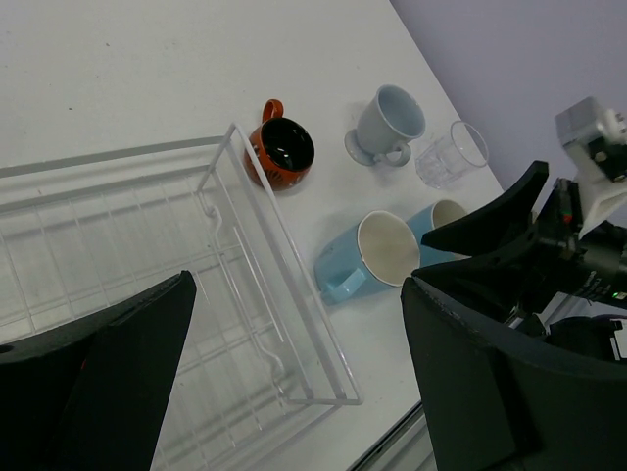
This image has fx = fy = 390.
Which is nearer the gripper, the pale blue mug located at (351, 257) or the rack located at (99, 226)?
The pale blue mug.

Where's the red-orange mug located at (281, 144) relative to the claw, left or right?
Left.

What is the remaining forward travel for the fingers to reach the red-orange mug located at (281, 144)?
About 32.2 centimetres.

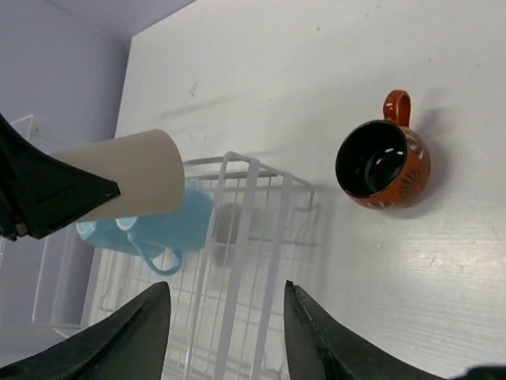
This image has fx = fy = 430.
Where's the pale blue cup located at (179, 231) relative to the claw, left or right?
Left.

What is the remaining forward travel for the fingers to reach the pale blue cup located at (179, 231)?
About 26.0 centimetres.

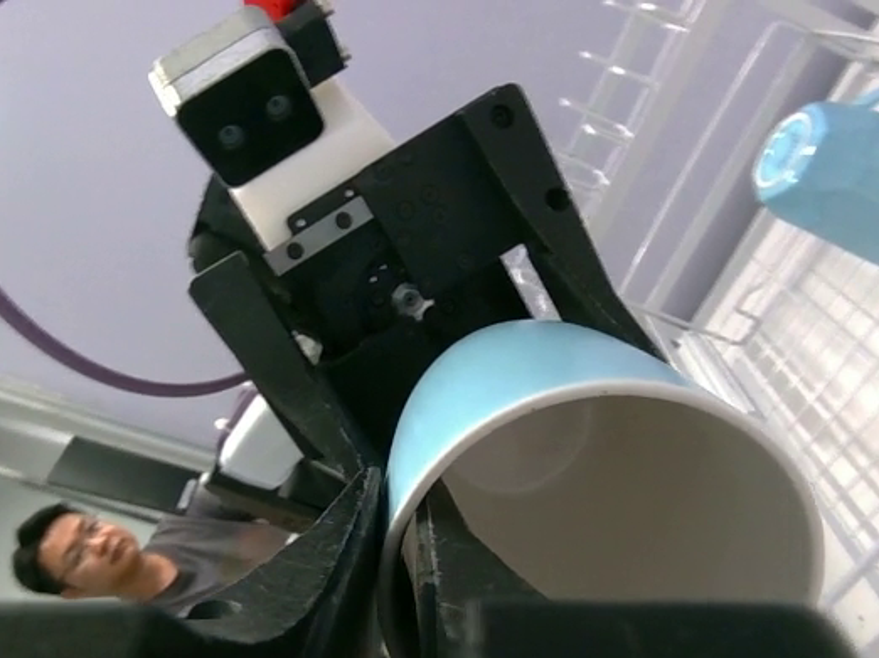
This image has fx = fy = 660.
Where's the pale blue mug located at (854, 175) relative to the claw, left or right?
Right.

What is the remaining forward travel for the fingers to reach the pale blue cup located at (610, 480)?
About 2.6 centimetres.

